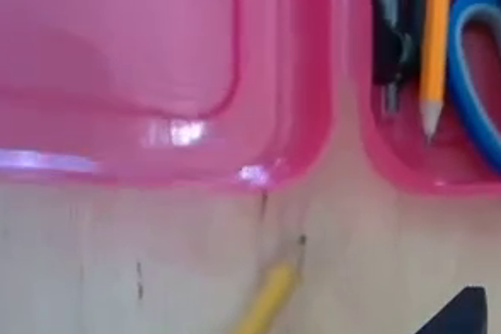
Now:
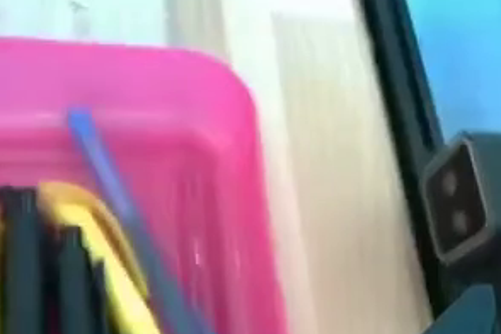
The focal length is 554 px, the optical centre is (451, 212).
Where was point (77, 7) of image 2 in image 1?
out of view
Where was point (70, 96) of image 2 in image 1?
out of view
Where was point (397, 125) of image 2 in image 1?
out of view
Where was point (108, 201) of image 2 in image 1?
out of view
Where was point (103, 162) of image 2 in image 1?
out of view
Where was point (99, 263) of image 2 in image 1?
out of view
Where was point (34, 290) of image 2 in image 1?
out of view
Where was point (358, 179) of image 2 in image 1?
out of view
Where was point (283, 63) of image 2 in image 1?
out of view
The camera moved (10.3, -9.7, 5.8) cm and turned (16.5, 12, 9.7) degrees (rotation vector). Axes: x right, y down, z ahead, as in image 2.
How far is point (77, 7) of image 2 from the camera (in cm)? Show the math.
In image 1: out of view, so can't triangulate
Estimated depth ≈ 23.4 cm
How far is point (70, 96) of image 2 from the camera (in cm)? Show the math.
In image 1: out of view, so can't triangulate
Estimated depth ≈ 20.9 cm
